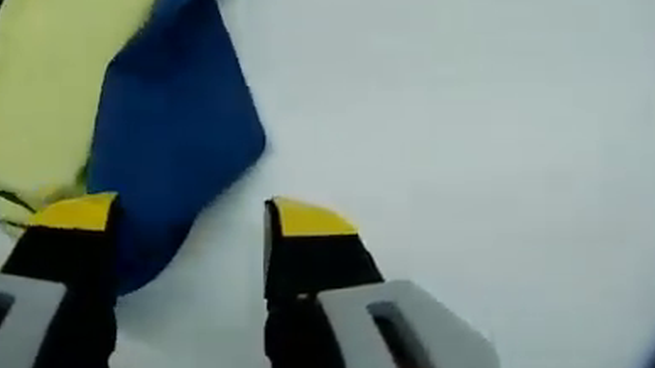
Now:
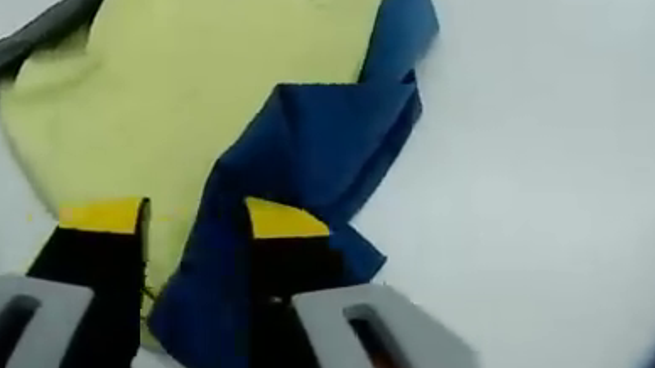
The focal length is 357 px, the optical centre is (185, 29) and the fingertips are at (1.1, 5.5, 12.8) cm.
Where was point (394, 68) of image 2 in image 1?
[179, 0]
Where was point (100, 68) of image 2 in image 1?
out of view
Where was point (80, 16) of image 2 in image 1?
out of view
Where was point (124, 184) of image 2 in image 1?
[29, 163]
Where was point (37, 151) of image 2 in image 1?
out of view
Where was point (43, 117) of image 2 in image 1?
out of view
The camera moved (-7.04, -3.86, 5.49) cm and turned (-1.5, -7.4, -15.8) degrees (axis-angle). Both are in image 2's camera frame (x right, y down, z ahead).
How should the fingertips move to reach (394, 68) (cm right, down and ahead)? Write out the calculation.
In image 1: (179, 0)
Lens distortion: too large to triangulate
Depth by eye ~ 14.9 cm
Right of the camera ~ 10.0 cm
Down from the camera ~ 1.9 cm
Offset = (right, down, depth) - fingertips = (10.0, 1.9, 14.9) - (1.1, 5.5, 12.8) = (8.9, -3.6, 2.1) cm
Is that point where the fingertips would close? no
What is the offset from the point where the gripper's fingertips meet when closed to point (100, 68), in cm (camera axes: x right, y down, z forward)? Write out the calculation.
In image 1: out of view, so can't triangulate
Depth by eye ~ 24.2 cm
Right of the camera = (x - centre x) * depth / focal length = (100 - 185) * 24.2 / 357 = -5.8 cm
Down from the camera = (y - centre y) * depth / focal length = (68 - 29) * 24.2 / 357 = 2.6 cm
Offset = (right, down, depth) - fingertips = (-5.8, 2.6, 24.2) - (1.1, 5.5, 12.8) = (-6.9, -2.9, 11.4) cm
Is that point where the fingertips would close? no
